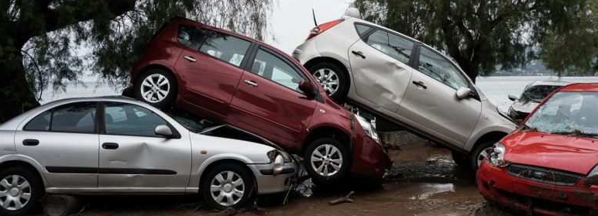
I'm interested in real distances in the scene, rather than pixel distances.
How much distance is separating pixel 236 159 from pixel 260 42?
1.82 meters

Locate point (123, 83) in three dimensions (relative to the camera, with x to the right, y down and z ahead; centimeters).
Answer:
(-315, -45, 972)

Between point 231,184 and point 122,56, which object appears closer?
point 231,184

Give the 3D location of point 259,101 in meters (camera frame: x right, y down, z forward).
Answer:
(-0.49, -0.08, 6.76)

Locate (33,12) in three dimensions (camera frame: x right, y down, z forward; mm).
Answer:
(-3590, -1291, 7368)

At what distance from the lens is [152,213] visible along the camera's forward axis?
6193 millimetres

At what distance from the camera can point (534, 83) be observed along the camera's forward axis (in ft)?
51.0

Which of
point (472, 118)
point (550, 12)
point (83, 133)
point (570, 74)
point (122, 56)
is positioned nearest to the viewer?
point (83, 133)

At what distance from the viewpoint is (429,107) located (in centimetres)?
748

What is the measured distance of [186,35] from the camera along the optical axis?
23.1 feet

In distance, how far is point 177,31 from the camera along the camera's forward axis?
7.06 metres

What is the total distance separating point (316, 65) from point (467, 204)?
2789 mm

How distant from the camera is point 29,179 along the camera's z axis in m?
5.95

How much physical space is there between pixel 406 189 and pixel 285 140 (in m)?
2.12

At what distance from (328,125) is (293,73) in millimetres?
828

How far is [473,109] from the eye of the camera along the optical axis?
7.55m

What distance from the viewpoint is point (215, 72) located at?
22.2 feet

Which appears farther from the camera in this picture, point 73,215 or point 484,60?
point 484,60

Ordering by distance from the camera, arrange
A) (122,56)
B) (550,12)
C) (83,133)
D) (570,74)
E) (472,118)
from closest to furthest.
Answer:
(83,133) → (472,118) → (122,56) → (550,12) → (570,74)

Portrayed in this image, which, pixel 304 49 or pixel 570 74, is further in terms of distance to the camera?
pixel 570 74

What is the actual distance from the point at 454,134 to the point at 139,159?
4.32m

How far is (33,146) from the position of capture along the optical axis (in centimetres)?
595

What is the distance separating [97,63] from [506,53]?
10984 mm
